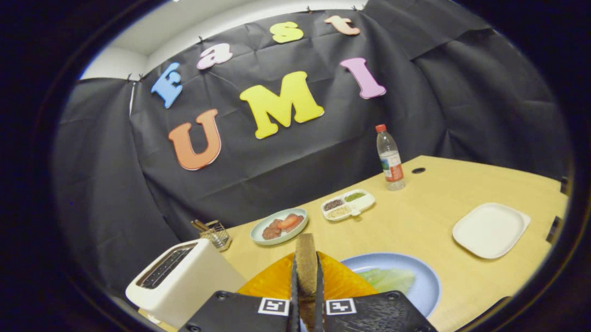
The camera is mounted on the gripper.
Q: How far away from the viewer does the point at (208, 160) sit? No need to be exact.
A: Around 83 cm.
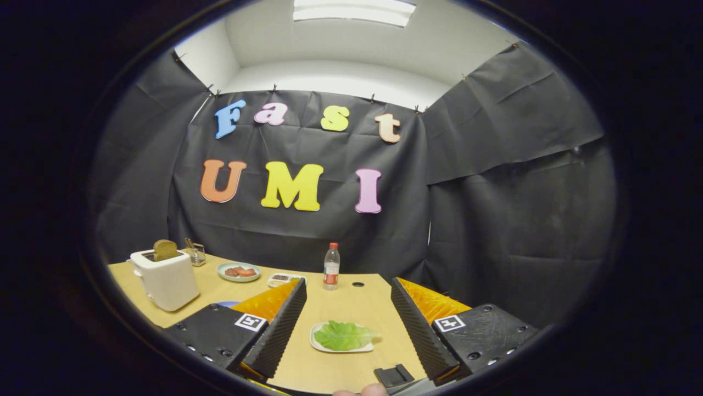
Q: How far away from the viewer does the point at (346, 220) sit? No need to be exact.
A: Around 105 cm.
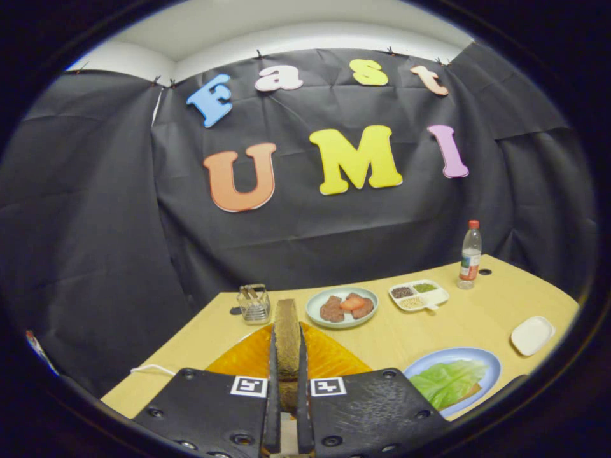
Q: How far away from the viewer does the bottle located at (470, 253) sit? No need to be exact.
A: Around 45 cm.
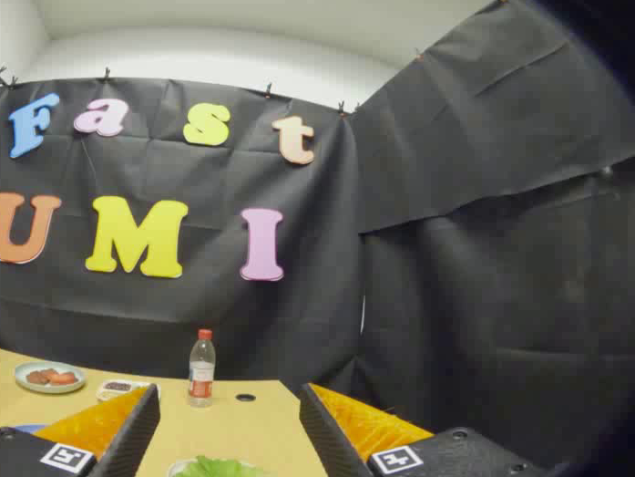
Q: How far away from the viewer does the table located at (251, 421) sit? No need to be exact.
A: Around 51 cm.
